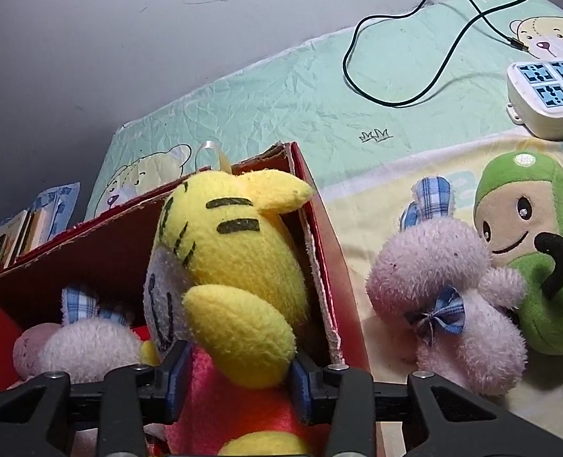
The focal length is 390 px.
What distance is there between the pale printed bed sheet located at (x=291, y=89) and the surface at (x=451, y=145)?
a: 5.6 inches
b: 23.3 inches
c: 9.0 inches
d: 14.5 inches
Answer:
c
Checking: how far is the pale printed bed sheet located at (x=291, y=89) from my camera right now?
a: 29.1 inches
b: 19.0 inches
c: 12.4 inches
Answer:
b
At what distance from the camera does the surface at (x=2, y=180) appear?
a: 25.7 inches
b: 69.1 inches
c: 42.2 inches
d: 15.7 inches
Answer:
a
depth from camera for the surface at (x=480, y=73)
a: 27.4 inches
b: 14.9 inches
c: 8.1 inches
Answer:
b
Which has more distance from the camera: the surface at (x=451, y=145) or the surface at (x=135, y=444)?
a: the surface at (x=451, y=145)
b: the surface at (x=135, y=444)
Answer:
a
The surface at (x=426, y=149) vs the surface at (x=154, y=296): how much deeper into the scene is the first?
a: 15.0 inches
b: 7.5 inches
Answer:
b
